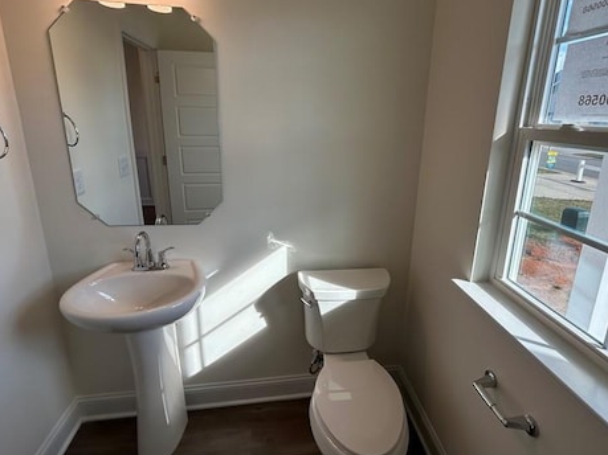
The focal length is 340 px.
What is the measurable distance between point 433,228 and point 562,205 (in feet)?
1.93

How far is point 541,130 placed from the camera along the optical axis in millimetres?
959

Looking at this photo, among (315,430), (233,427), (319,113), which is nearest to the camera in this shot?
(315,430)

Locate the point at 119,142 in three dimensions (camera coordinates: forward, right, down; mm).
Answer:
(1531, -782, -375)

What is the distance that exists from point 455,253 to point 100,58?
64.8 inches

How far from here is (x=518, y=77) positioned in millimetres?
1012

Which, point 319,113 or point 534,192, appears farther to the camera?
point 319,113

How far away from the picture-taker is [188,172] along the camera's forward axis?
5.09 ft

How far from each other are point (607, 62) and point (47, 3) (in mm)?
1855

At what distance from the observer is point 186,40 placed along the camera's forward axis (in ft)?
4.57

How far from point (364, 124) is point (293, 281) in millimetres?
836

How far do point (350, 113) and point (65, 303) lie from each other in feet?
4.38

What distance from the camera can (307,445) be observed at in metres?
1.67

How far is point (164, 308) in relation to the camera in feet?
4.28

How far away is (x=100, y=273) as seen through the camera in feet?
5.08

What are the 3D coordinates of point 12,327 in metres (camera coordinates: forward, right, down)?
(1.43, -1.09, 0.37)

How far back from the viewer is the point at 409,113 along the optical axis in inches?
59.7

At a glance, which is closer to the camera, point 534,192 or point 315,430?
point 534,192

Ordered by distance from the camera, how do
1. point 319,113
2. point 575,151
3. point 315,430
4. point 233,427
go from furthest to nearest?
point 233,427 → point 319,113 → point 315,430 → point 575,151

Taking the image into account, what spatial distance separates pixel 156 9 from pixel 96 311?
1200 mm

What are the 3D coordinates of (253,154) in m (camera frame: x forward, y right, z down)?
(1.53, -0.21, -0.33)

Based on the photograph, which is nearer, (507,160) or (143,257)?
(507,160)

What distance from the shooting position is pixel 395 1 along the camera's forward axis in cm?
137
